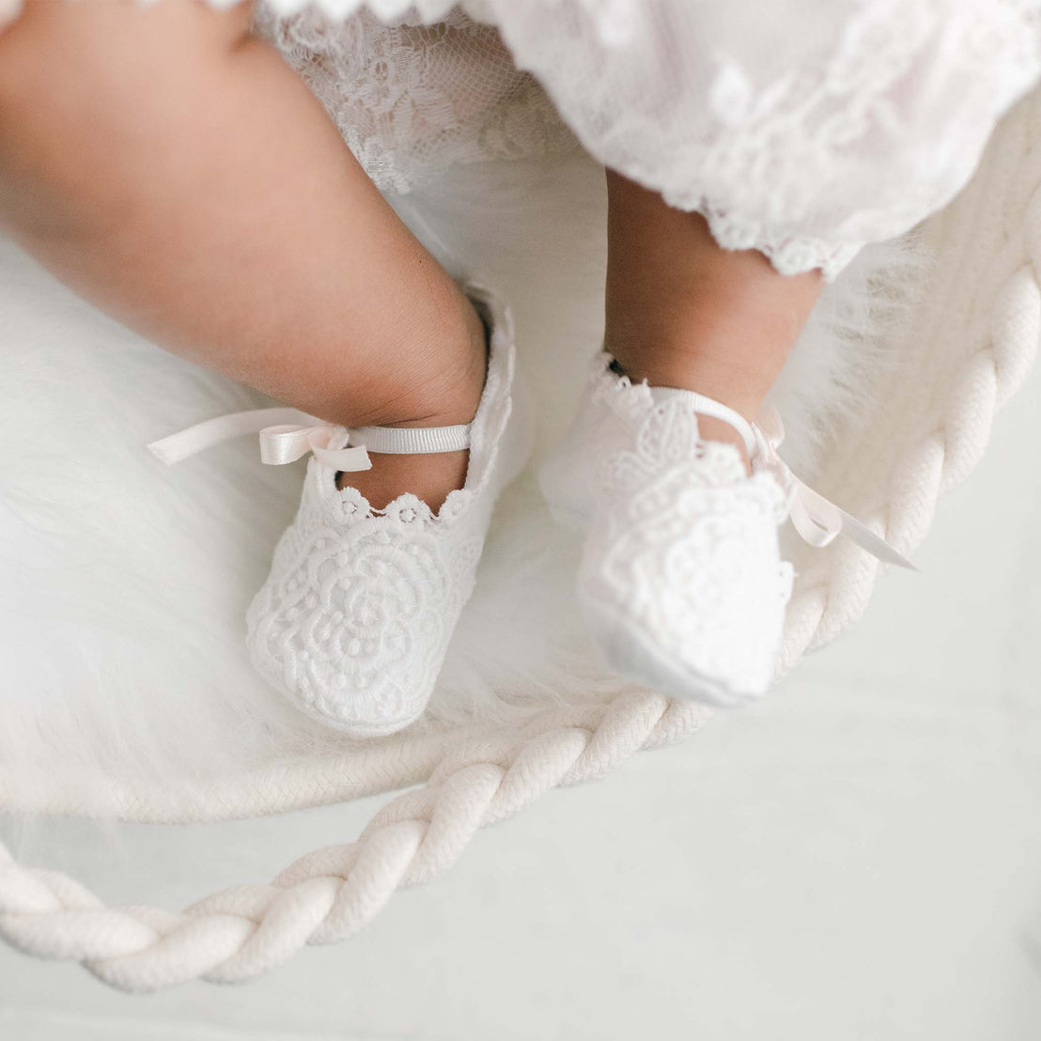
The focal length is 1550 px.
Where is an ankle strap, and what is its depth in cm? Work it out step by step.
Location: (310, 436)
Edges: (147, 445), (466, 440)
Apparent span = sqrt((466 - 147)**2 + (445 - 440)**2) = 319 px
True span ~ 6.7 cm
Distance from the camera = focal length * true span / apparent span = 1550 * 6.7 / 319 = 32.6 cm
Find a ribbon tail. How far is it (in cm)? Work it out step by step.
Location: (221, 431)
Edges: (152, 452), (304, 412)
Apparent span = sqrt((304 - 152)**2 + (452 - 412)**2) = 157 px
True span ~ 3.5 cm
Distance from the camera = focal length * true span / apparent span = 1550 * 3.5 / 157 = 34.6 cm
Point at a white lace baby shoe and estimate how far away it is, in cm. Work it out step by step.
Location: (375, 561)
Edges: (306, 711), (490, 296)
Apparent span = sqrt((490 - 306)**2 + (711 - 296)**2) = 454 px
True span ~ 9.2 cm
Distance from the camera = focal length * true span / apparent span = 1550 * 9.2 / 454 = 31.4 cm
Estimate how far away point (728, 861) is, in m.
0.403
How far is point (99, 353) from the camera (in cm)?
34.1
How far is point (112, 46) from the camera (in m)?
0.247
